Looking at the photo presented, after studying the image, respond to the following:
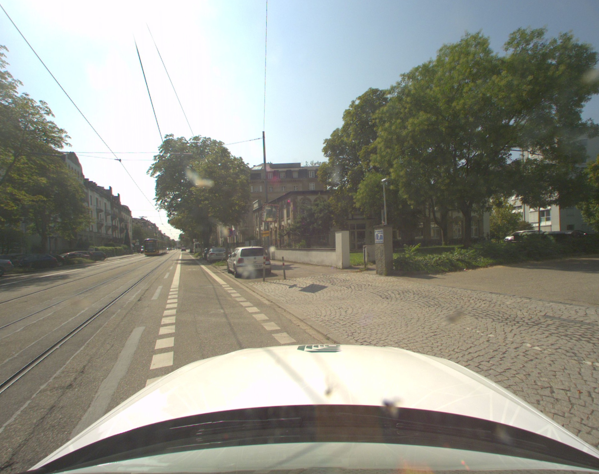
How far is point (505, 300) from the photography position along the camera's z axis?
17.8 feet

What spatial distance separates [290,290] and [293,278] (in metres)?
2.41

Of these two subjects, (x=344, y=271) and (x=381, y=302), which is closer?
(x=381, y=302)

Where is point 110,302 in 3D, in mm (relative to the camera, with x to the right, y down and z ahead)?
(-5400, 1849, 7855)

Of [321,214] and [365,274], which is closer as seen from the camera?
[365,274]

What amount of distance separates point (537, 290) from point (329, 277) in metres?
6.23

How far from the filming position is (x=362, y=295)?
713 centimetres

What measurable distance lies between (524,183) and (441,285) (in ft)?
35.8

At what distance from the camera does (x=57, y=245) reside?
1879 inches

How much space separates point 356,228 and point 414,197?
55.3 feet

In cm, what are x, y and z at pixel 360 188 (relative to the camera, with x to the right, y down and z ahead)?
(478, -366, 2018)

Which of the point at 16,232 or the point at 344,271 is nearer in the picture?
the point at 344,271

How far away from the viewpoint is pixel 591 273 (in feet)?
27.0

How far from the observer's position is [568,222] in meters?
45.0

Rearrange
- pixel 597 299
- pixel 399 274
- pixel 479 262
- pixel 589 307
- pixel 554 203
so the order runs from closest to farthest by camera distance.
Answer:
pixel 589 307
pixel 597 299
pixel 399 274
pixel 479 262
pixel 554 203

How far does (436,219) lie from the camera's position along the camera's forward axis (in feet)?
108

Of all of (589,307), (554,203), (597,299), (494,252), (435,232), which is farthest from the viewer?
(435,232)

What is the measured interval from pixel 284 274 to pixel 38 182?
2497 cm

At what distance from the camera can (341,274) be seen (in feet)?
35.8

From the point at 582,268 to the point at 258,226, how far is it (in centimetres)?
4532

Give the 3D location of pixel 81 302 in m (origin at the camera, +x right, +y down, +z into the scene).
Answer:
(-6.05, 1.82, 7.71)

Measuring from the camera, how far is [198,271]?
659 inches

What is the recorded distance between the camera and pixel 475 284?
23.5 feet
